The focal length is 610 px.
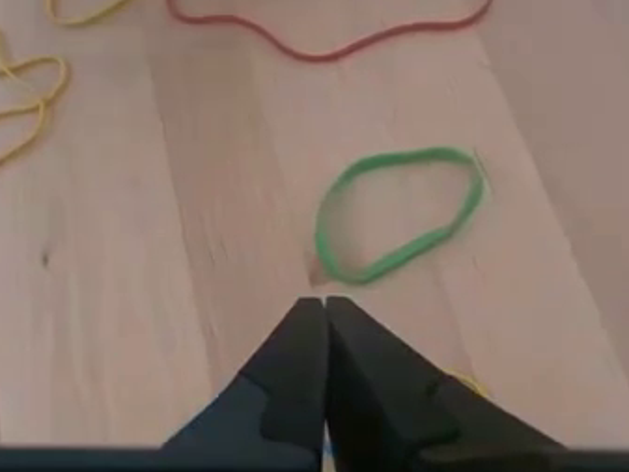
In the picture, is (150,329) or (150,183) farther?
(150,183)

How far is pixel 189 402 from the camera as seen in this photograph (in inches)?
8.88

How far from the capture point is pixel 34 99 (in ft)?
0.931

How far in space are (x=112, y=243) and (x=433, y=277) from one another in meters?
0.132

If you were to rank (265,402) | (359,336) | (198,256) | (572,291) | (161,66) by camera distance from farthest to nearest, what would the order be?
(161,66), (198,256), (572,291), (359,336), (265,402)

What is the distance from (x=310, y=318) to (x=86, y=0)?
0.267m

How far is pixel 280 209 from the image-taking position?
0.245m

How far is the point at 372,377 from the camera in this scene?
0.252ft

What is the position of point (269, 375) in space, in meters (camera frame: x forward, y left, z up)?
(0.074, 0.006, -0.017)

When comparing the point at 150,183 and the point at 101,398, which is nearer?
the point at 101,398

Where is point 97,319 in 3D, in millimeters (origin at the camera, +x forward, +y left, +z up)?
(242, 89, -35)

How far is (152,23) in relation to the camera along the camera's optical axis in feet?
0.940

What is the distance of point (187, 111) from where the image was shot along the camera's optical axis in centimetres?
26.7

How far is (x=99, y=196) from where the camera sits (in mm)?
260

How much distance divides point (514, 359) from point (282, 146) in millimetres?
121

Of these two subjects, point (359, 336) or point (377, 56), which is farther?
point (377, 56)

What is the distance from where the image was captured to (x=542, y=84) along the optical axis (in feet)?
0.804

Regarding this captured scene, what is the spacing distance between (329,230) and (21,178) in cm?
14.7

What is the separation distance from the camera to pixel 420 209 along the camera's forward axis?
9.29 inches

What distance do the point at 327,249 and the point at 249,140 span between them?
6.0 cm

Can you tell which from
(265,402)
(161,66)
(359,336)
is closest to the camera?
(265,402)

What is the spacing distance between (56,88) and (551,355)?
0.797ft

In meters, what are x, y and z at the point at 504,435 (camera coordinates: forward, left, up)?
(0.063, -0.019, -0.020)
